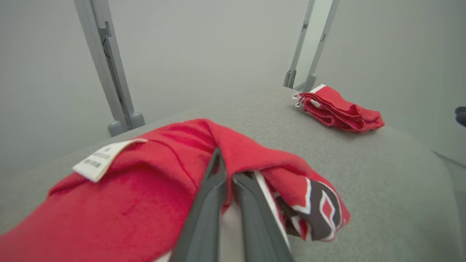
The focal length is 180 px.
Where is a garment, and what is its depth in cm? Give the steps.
Pixel: (337, 113)
Edges: (301, 93), (373, 129)
Size in the image = sqrt((373 - 301)^2 + (129 - 93)^2) = 80 px
Real size: about 16.2 cm
Depth = focal length * real size / size in the image = 180 * 16.2 / 80 = 36.5 cm
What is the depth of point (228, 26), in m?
0.67
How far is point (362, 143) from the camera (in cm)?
33.8
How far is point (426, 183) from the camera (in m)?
0.28
